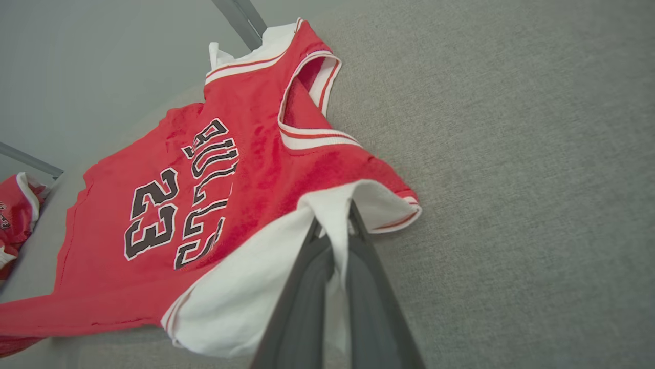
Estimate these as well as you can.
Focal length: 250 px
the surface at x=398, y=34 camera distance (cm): 24.2
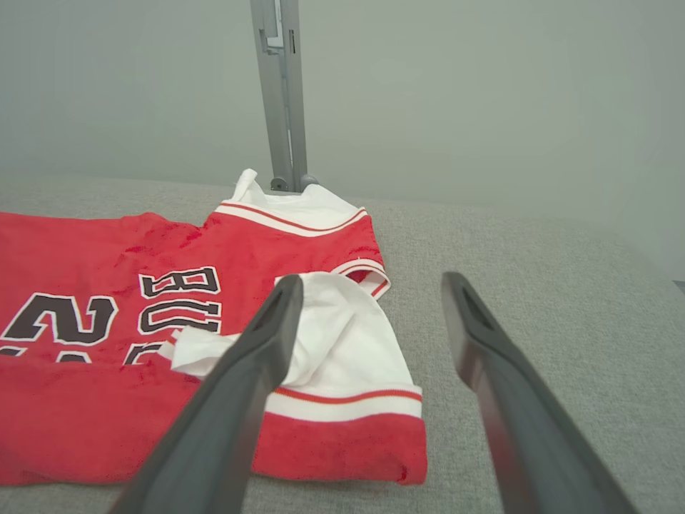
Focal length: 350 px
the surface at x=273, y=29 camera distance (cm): 59.2
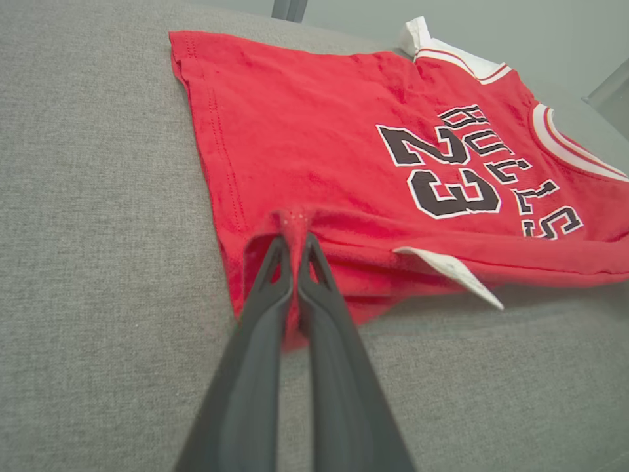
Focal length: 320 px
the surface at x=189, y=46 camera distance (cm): 23.7
